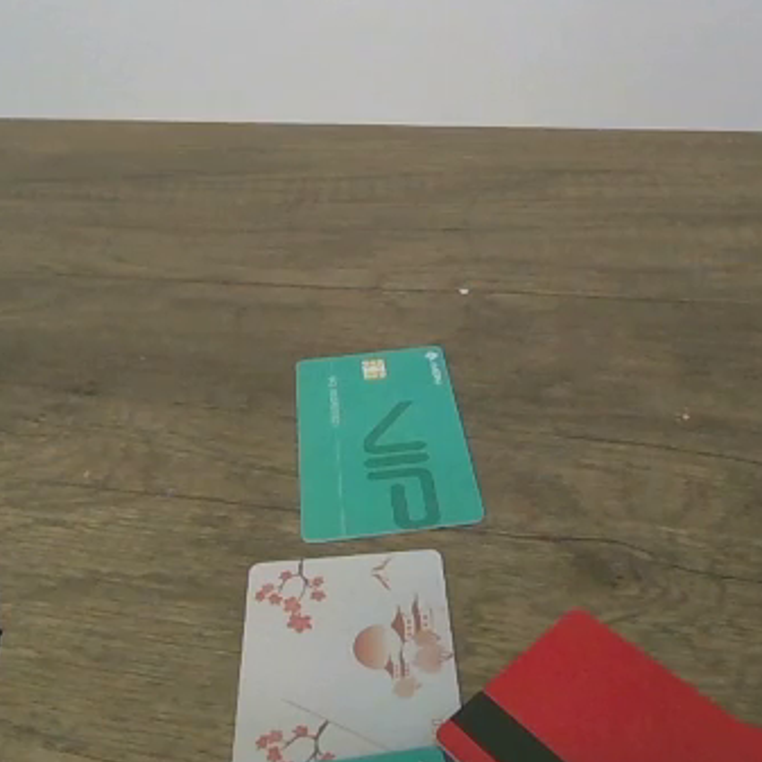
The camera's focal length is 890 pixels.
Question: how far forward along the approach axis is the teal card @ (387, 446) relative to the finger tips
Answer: It's 16.7 cm.

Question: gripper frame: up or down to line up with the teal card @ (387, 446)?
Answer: For pointing at the teal card @ (387, 446), the required vertical shift in the tool frame is down.

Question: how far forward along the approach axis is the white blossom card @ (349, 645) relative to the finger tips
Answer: It's 9.4 cm.

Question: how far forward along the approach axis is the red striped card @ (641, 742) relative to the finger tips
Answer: It's 6.5 cm.

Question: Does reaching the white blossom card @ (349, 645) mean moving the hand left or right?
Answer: Going by the photo, left.

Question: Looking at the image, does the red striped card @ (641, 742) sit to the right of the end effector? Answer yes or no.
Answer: yes

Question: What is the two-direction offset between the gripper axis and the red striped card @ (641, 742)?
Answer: You'd move 5.5 cm to the right and 10.8 cm down.

